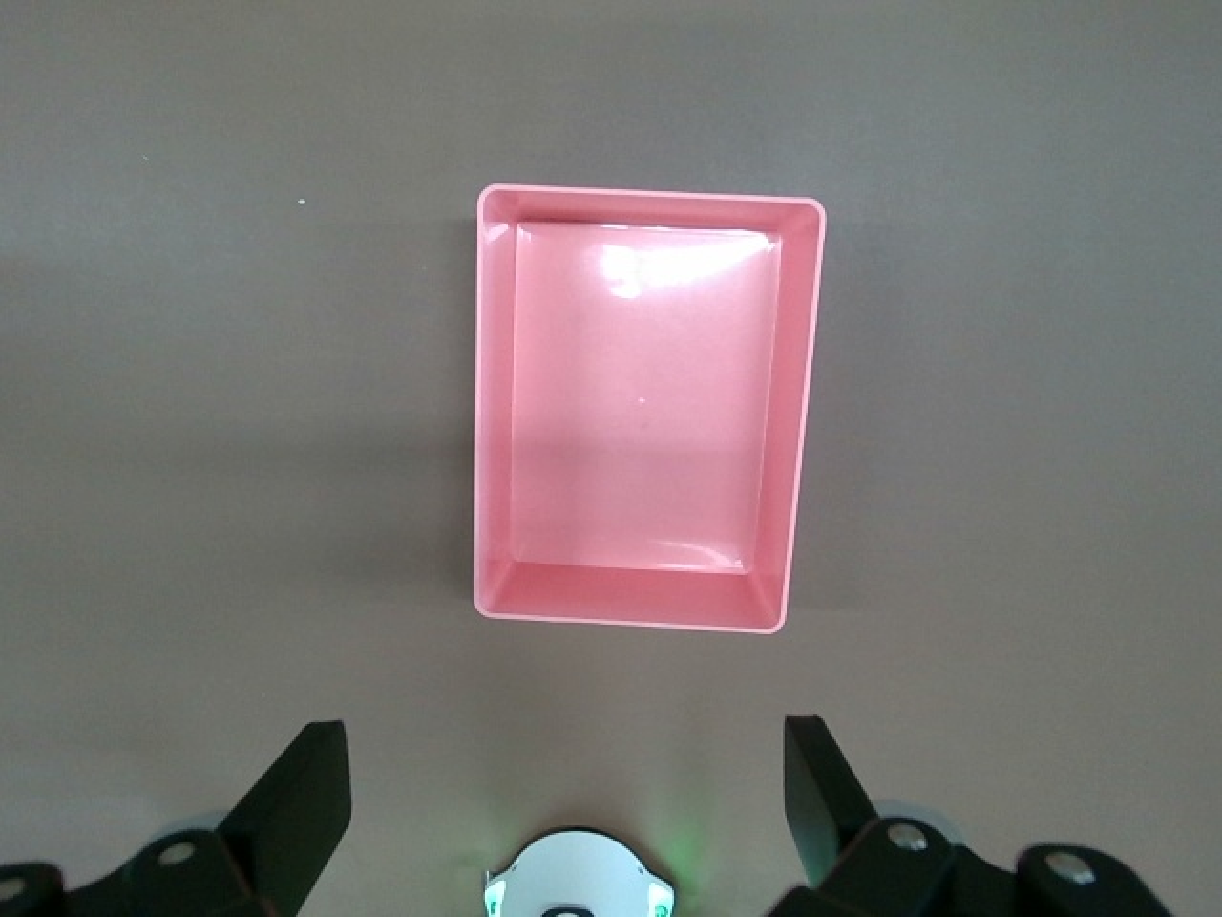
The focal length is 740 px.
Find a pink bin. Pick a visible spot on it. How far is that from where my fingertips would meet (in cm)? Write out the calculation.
Where the fingertips would meet: at (566, 730), depth: about 16.4 cm
Pink bin: at (646, 344), depth: about 62.5 cm
Forward = object depth - fingertip depth = 62.5 - 16.4 = 46.1 cm
Right of the fingertips: about 3.7 cm
Down from the fingertips: about -15.8 cm
Straight-line distance = sqrt(forward^2 + right^2 + down^2) = sqrt(46.1^2 + 3.7^2 + (-15.8)^2) = 48.9 cm
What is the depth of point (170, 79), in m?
0.594
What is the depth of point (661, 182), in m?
0.597
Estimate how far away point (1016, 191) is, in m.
0.587
